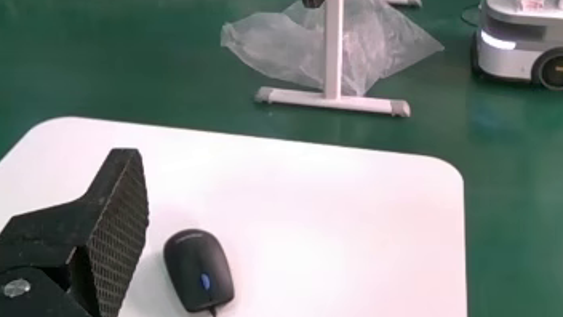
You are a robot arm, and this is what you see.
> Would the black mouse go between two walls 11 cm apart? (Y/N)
Y.
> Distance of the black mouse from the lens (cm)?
65.9 cm.
